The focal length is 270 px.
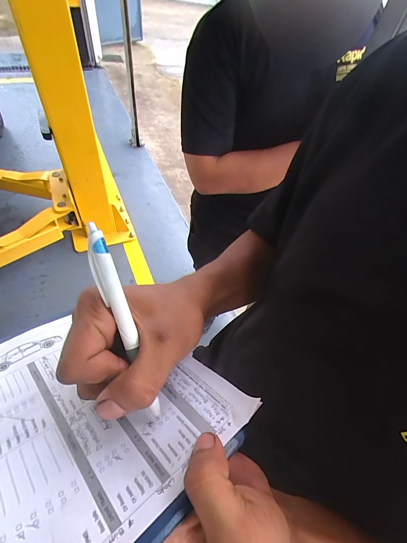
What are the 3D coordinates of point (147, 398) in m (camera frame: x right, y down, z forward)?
(-0.033, 0.075, 0.161)

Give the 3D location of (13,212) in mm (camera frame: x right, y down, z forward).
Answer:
(-1388, -429, 1989)

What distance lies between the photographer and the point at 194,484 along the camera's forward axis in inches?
5.60

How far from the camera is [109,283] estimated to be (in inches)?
6.92

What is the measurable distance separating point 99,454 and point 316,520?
0.556ft

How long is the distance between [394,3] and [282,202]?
0.463 m

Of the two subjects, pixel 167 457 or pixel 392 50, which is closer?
pixel 167 457

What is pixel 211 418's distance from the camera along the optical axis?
0.196 metres

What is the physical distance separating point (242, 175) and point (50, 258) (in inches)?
57.51

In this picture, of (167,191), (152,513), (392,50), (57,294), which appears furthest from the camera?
(167,191)

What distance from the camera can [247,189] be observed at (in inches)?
26.32

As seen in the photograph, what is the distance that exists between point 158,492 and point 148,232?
6.083 feet

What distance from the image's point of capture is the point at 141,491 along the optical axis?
156 millimetres

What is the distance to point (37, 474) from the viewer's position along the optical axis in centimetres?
16.3

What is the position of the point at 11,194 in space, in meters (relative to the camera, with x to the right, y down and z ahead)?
(-1.373, -0.551, 1.953)

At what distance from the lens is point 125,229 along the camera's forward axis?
1923mm

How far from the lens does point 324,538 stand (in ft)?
0.639

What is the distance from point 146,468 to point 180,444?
0.024m

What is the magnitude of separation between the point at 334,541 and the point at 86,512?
0.176m

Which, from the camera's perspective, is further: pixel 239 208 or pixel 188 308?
pixel 239 208

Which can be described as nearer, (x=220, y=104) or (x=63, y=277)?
(x=220, y=104)

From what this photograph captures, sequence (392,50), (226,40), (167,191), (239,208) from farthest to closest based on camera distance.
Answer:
(167,191) > (239,208) > (226,40) > (392,50)

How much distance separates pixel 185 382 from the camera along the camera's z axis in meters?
0.222
